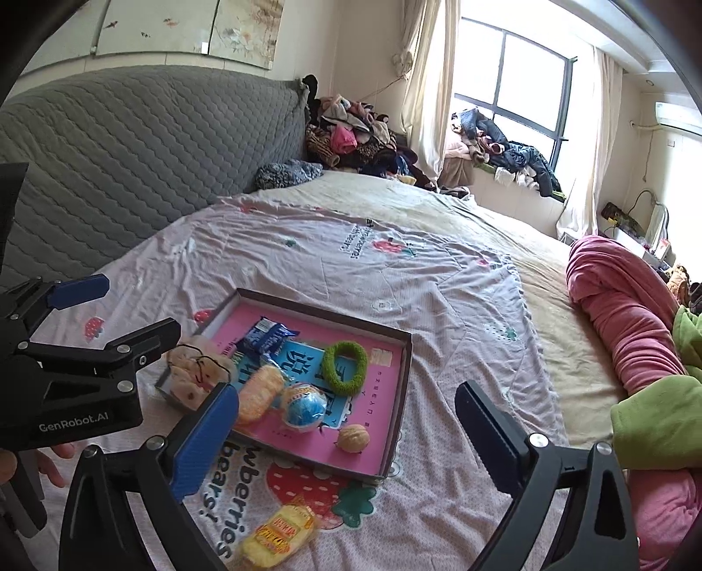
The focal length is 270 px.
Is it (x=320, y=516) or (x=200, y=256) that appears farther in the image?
(x=200, y=256)

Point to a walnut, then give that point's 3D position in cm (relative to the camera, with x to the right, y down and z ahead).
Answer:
[352, 437], at (0.4, 14.1, 26.8)

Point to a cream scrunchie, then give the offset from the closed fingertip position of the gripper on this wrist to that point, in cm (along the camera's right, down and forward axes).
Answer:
[195,376], offset (-19.2, 5.0, 16.3)

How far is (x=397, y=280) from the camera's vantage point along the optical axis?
0.55 meters

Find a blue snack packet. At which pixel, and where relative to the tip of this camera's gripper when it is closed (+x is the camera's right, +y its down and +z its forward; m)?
(268, 336), offset (-0.116, 0.005, 0.243)

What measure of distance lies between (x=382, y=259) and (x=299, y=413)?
44.0cm

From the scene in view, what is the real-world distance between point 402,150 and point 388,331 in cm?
192.7

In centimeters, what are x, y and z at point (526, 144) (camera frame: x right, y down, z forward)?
(205.6, -188.4, 218.1)

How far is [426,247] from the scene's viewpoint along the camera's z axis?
2.350 ft

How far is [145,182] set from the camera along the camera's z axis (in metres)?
0.58

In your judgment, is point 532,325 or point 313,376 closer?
point 313,376

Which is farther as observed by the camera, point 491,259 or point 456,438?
point 491,259

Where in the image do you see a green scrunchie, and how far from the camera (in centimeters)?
[345,367], 37.8 centimeters

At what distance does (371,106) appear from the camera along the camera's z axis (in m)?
1.92

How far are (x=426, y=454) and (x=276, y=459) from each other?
0.18 metres

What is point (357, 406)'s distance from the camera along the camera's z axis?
33.1 centimetres

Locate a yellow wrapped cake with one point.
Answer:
[278,536]

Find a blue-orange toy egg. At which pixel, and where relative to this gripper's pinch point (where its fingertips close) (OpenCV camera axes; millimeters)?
(305,406), offset (-46, 67, 135)

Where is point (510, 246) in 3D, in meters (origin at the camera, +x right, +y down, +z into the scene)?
(0.640, -0.241, 0.909)

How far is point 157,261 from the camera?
515mm

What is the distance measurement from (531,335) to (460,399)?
0.48 metres

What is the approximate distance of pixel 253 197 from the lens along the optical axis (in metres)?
0.83

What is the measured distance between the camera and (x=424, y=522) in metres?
0.21
